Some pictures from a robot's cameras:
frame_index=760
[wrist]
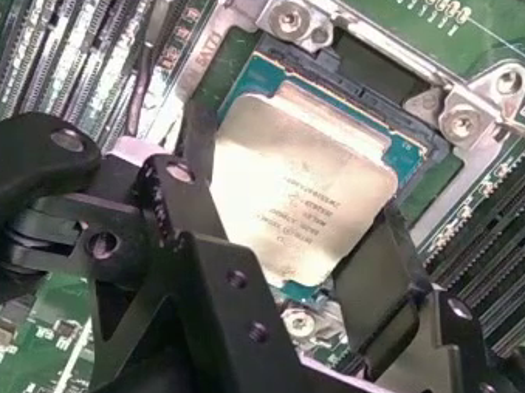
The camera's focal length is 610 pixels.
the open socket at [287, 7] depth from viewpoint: 0.131 m
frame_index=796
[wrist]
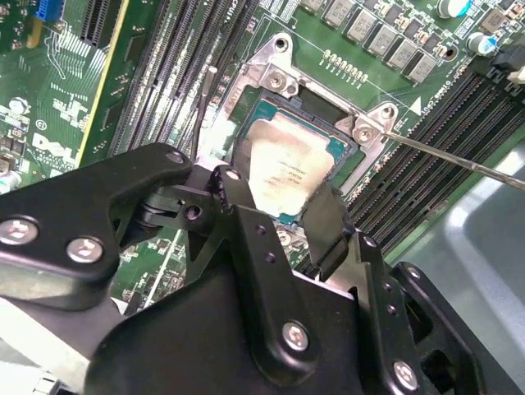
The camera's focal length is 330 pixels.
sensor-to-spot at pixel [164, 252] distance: 0.197 m
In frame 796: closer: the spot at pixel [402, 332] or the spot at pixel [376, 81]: The spot at pixel [402, 332]
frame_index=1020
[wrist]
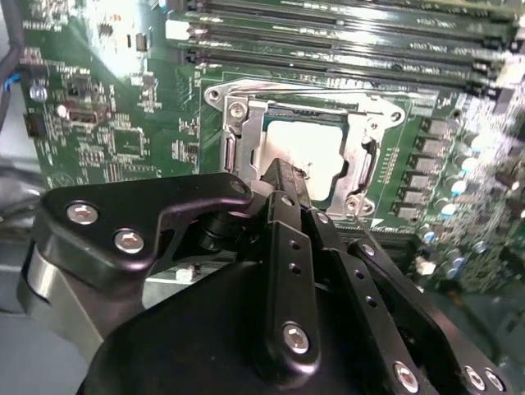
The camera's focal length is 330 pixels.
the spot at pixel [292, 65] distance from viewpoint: 0.156 m
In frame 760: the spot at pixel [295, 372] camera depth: 0.074 m
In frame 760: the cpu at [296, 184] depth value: 0.142 m
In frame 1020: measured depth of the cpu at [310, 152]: 0.170 m
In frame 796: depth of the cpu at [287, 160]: 0.153 m
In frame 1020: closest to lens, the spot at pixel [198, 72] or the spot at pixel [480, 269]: The spot at pixel [198, 72]
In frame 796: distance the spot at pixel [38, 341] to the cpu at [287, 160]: 0.117 m
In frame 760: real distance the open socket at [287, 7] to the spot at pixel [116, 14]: 0.038 m
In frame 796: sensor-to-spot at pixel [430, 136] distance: 0.151 m
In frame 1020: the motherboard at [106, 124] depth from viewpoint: 0.171 m
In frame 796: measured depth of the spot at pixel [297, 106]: 0.145 m
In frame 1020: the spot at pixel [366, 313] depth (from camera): 0.079 m
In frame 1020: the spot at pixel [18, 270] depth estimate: 0.208 m
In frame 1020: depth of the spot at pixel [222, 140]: 0.170 m
